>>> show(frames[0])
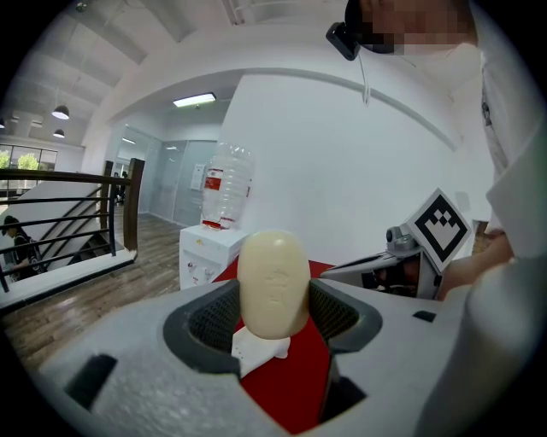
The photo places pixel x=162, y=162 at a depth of 302 cm.
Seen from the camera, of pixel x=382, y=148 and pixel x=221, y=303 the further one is pixel x=382, y=148.
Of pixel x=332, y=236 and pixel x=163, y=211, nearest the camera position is pixel x=332, y=236.
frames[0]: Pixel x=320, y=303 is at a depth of 7 cm.
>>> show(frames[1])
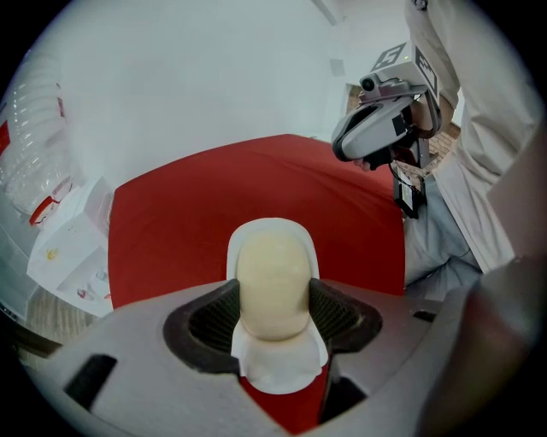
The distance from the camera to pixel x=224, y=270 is 16 cm.
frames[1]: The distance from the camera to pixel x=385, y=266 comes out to 16 cm.
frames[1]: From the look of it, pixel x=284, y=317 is 8 cm from the camera.
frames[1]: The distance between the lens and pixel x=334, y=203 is 27 cm.
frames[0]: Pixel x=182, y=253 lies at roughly 58 cm from the camera.
